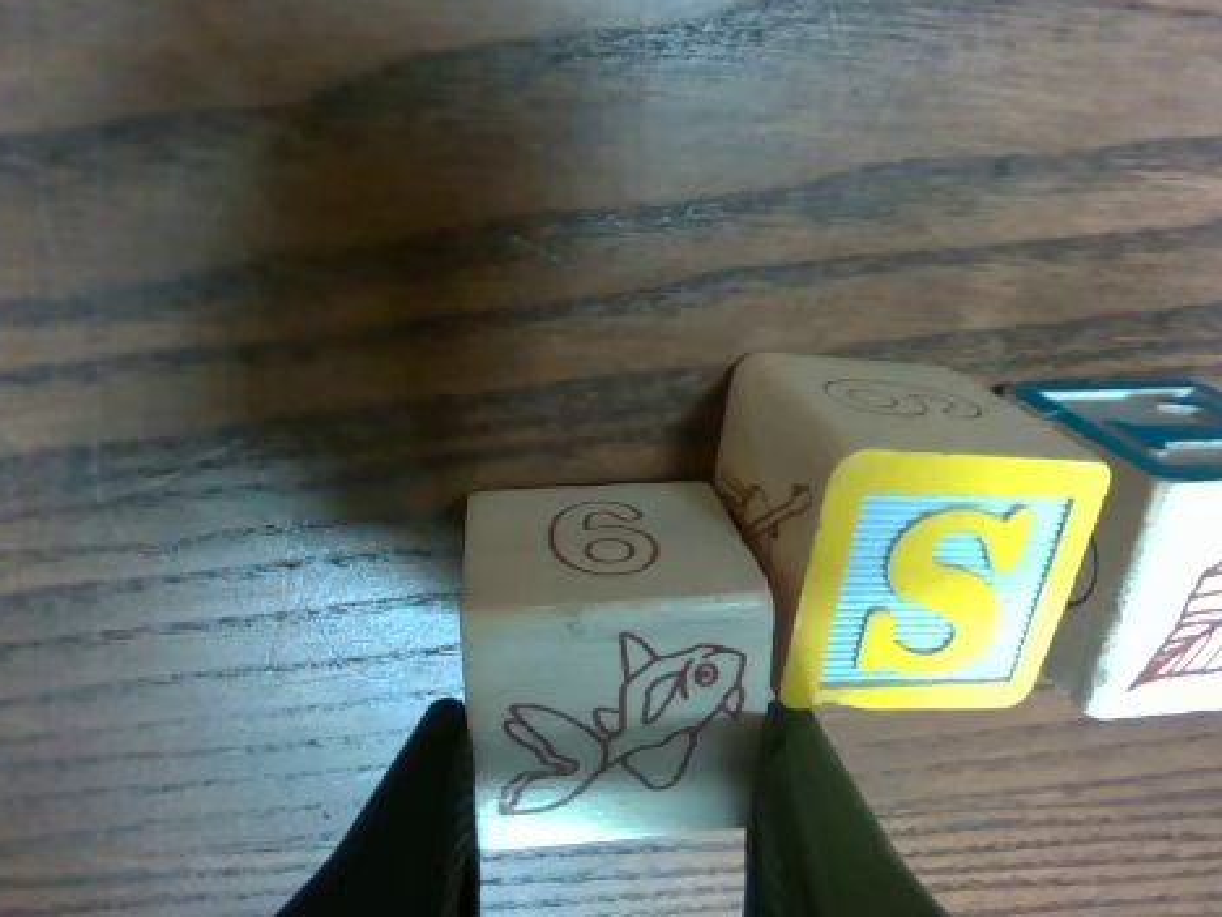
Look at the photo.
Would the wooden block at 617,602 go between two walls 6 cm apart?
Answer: yes
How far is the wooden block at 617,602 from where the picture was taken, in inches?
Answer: Around 3.2 in.
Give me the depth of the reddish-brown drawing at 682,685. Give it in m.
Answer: About 0.083 m from the camera.
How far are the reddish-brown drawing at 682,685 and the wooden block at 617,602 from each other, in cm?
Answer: About 1.1 cm apart.
